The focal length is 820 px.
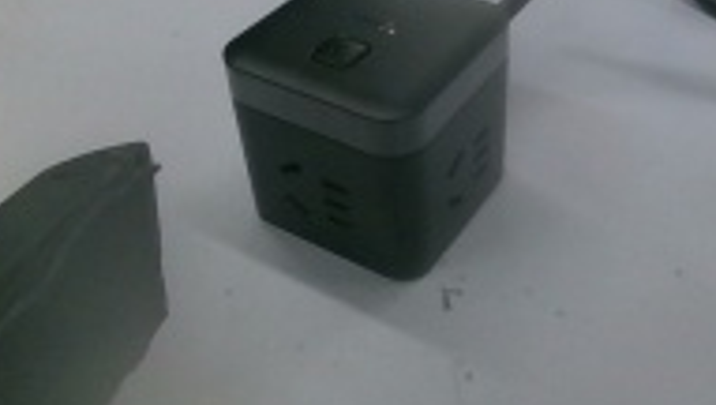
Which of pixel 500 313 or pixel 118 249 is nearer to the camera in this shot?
pixel 118 249

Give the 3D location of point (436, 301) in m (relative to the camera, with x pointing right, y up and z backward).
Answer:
(0.021, -0.026, -0.217)

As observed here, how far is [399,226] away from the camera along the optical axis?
0.686 feet

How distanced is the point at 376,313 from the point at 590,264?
0.060 meters

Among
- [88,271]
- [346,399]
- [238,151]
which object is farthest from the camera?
[238,151]

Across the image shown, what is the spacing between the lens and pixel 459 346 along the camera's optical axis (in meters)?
0.206

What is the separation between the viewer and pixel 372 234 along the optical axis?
214 mm

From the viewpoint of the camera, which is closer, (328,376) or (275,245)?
(328,376)

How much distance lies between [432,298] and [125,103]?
140mm

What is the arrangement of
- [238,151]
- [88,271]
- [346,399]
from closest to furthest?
[88,271]
[346,399]
[238,151]

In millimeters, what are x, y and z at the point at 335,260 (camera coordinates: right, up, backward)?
(-6, -16, -231)

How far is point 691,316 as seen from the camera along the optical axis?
20.5 centimetres

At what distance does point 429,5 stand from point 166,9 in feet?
0.520

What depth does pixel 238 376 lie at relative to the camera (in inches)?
8.15

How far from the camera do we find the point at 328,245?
0.230 metres

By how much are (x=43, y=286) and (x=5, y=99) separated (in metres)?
0.253

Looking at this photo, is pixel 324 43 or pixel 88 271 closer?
pixel 88 271

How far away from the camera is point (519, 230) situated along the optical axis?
233mm

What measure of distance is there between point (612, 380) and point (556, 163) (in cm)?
8.0

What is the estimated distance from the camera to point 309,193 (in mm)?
220

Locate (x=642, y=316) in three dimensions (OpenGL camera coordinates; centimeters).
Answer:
(7.3, -2.9, -20.7)

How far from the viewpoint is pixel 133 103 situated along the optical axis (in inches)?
11.55

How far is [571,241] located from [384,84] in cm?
7.5
